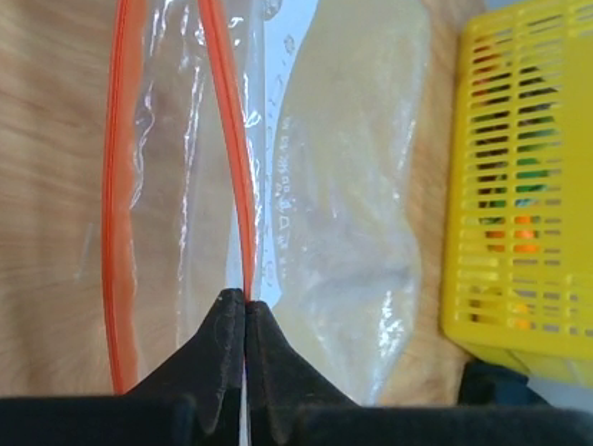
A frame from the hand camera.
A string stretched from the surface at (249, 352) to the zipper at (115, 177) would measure 11.8cm.
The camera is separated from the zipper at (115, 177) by 19.9cm.
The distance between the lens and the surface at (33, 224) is 17.0cm.
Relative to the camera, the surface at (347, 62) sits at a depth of 39.5cm.
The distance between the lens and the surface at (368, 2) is 43.2cm.
